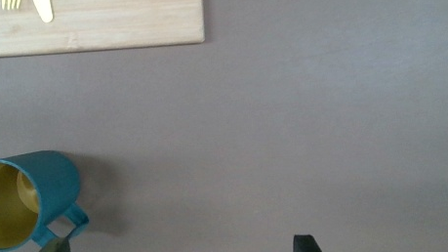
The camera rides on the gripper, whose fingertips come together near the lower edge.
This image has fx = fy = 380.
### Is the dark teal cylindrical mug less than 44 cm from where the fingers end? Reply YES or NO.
YES.

